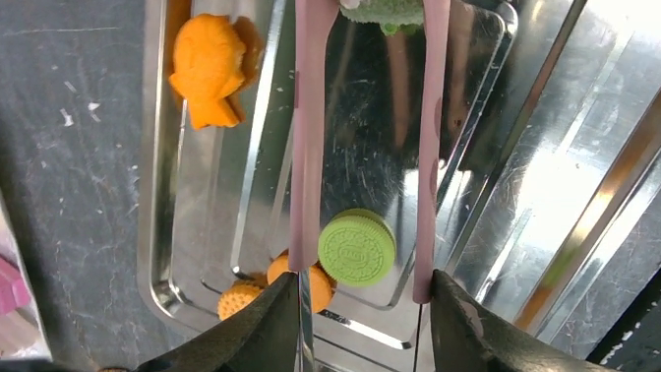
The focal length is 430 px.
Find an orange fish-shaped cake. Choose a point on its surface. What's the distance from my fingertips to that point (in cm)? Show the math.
Where the fingertips would meet: pixel (365, 281), depth ≈ 14.9 cm
Orange fish-shaped cake: pixel (209, 78), depth ≈ 21.2 cm
Forward = object depth − fingertip depth = 21.2 − 14.9 = 6.3 cm
Right of the fingertips ≈ -7.9 cm
Down from the fingertips ≈ -9.3 cm
Straight-line distance = √(forward² + right² + down²) = √(6.3² + (-7.9)² + (-9.3)²) = 13.7 cm
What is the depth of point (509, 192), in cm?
21.4
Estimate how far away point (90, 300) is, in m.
0.341
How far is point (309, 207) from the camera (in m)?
0.145
